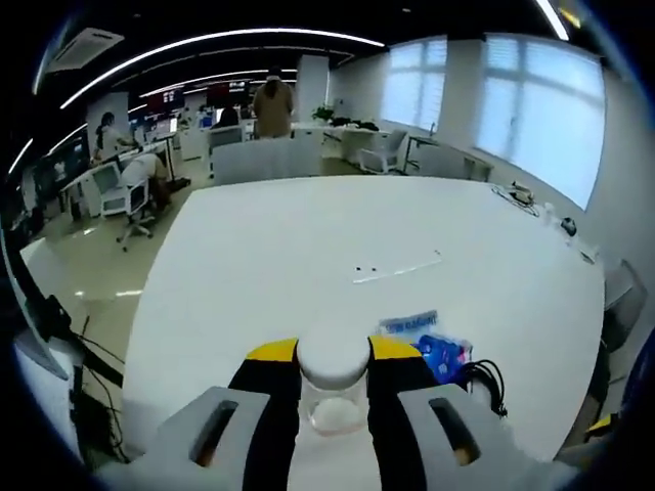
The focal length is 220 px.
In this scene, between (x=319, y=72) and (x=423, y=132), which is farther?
(x=319, y=72)

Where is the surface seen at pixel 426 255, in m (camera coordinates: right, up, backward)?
(0.231, -0.030, -0.503)

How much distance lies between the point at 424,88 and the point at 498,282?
3.563m

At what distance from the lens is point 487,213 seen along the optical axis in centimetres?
78.7

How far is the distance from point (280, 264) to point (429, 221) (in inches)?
19.01

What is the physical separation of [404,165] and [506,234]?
8.845 ft

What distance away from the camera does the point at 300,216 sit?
60.9cm

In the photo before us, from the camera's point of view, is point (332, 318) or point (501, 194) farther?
point (501, 194)

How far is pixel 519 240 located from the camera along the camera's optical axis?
618 millimetres

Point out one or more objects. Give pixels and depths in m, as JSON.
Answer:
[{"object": "bottle", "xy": [334, 385], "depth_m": 0.079}, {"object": "table", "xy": [266, 266], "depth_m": 0.431}]

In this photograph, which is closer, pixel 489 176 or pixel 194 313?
pixel 194 313

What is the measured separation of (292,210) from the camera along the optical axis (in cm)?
63.7

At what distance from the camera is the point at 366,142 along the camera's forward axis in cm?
307.4

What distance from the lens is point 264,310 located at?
0.343m

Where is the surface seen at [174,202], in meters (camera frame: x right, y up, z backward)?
(-2.315, 0.602, -2.490)

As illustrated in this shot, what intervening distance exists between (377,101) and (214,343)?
486.6 cm

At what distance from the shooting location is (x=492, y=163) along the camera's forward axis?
1936mm

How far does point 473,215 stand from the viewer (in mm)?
744
